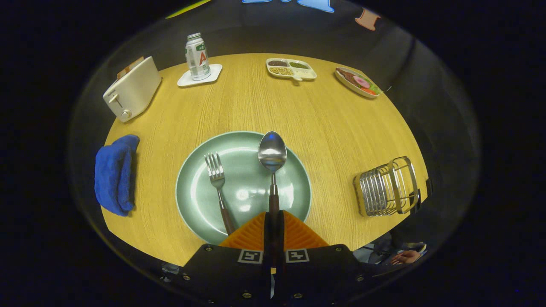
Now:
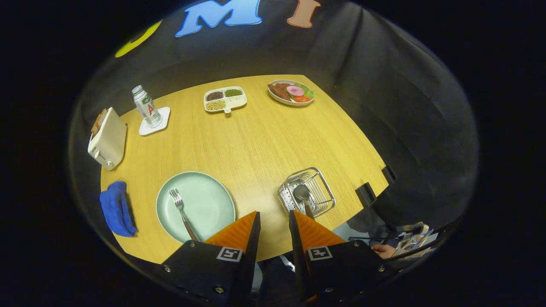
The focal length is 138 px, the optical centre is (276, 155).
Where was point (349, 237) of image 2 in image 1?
hidden
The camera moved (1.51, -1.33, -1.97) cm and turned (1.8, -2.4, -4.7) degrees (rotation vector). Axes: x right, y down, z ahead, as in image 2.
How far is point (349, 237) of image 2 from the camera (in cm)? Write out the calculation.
In image 1: hidden, so can't triangulate
Depth ~ 95.7 cm
